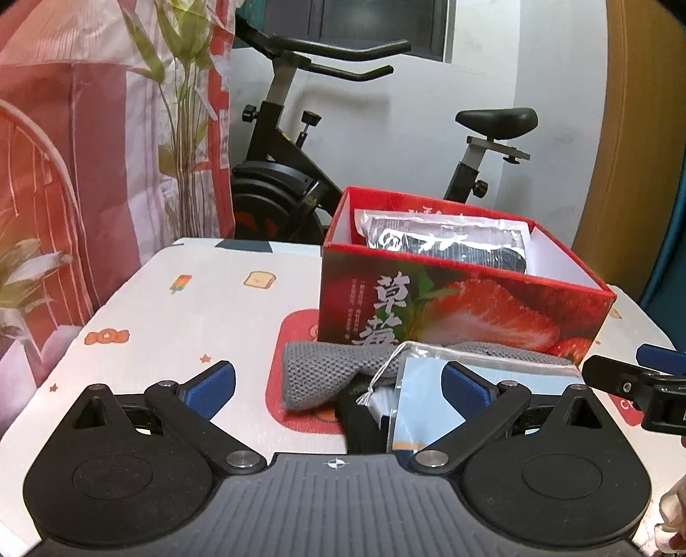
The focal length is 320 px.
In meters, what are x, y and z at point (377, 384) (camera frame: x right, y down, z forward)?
(0.033, 0.082, 0.262)

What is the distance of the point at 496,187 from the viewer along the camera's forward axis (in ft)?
3.612

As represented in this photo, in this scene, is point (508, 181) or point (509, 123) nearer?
point (509, 123)

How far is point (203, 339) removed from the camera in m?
0.328

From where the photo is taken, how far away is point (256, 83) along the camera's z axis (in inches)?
37.61

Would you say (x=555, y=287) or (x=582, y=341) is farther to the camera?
(x=582, y=341)

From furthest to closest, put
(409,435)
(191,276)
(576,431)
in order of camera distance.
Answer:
1. (191,276)
2. (409,435)
3. (576,431)

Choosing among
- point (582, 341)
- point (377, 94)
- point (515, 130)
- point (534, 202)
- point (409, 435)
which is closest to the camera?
point (409, 435)

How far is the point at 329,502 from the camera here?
0.047 meters

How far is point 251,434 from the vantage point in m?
0.237

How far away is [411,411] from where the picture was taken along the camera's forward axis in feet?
0.669

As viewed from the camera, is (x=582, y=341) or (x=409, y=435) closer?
(x=409, y=435)

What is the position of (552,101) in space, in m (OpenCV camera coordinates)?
(0.648, -0.563, 0.684)

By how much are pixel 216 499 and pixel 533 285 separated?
0.920ft

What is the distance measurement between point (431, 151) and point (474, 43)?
18.86 inches

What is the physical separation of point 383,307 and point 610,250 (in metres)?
0.696

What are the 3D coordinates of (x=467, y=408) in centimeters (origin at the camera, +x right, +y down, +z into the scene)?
(4.7, 4.4, 10.4)

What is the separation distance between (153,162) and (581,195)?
0.924 meters

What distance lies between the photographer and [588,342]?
26.7cm

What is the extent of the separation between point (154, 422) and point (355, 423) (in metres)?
0.177

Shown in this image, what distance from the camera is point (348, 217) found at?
419 millimetres

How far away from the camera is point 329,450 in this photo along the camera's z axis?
23.2cm

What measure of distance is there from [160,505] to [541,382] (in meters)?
0.270
